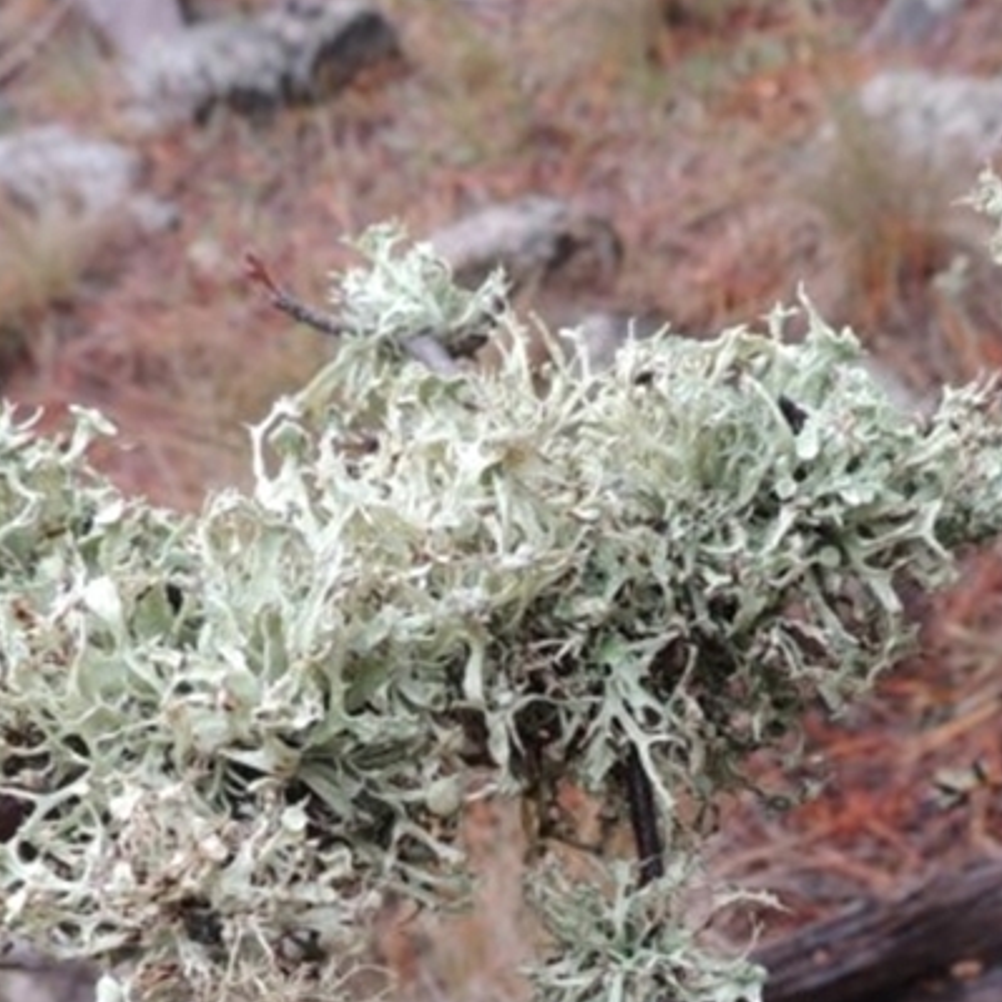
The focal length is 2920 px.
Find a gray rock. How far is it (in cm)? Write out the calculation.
Position in the image: (259, 59)
Opposite edges: (129, 91), (393, 26)
Size in the image = sqrt((393 - 129)^2 + (91 - 26)^2) = 272 px
True size ≈ 24.1 cm
Depth = focal length * true size / size in the image = 2920 * 24.1 / 272 = 258.7 cm
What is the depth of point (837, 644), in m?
1.024
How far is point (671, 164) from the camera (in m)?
2.373
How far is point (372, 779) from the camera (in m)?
0.998
